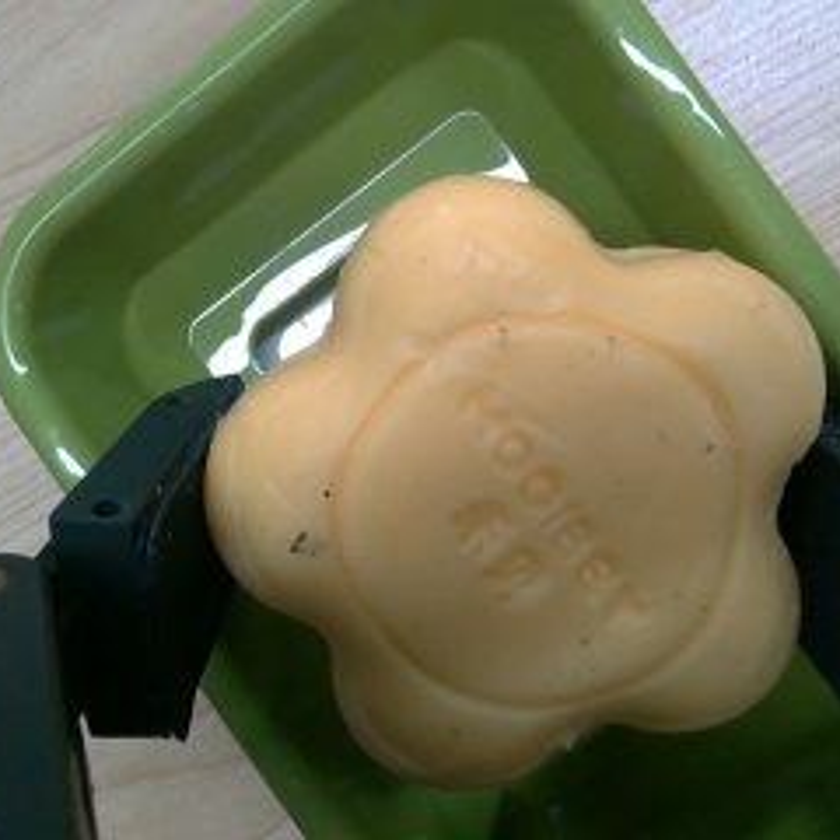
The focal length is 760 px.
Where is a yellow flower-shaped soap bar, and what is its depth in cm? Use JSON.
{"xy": [498, 474], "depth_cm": 6.2}
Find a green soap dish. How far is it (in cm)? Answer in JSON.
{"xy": [169, 257], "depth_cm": 11.5}
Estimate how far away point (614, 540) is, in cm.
6.3
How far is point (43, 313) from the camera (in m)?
0.101
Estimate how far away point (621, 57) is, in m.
0.086
